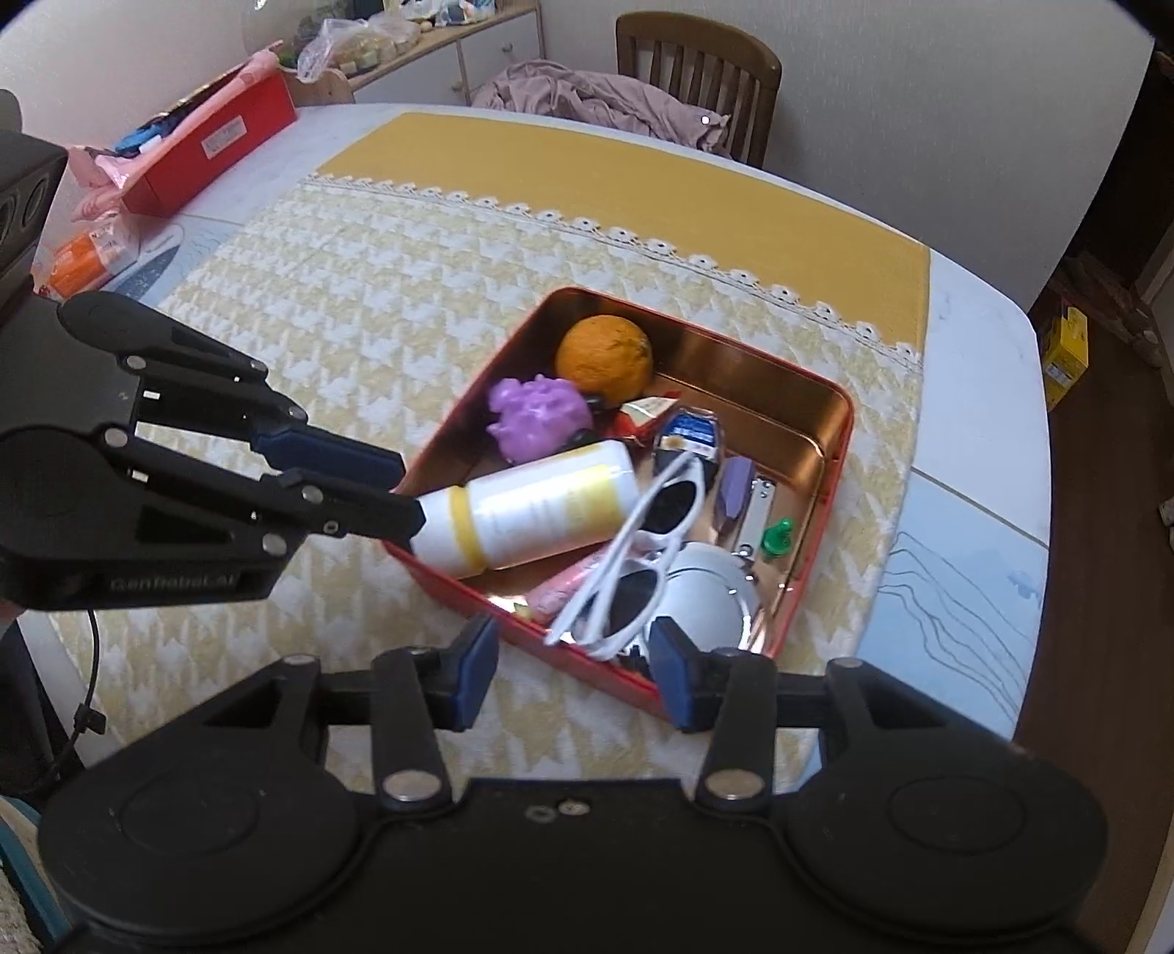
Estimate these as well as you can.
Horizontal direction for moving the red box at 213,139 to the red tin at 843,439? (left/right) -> right
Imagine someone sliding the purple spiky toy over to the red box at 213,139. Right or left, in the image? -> left
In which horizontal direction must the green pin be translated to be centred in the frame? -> left
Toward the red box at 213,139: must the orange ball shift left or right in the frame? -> left
